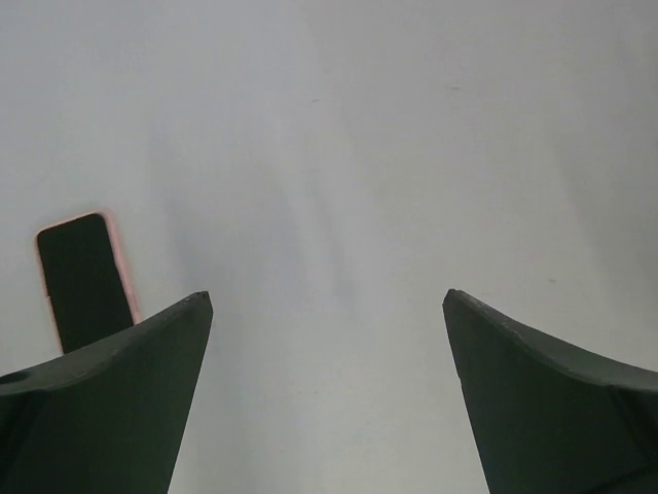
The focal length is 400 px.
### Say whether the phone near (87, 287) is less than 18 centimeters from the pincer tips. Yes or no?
No

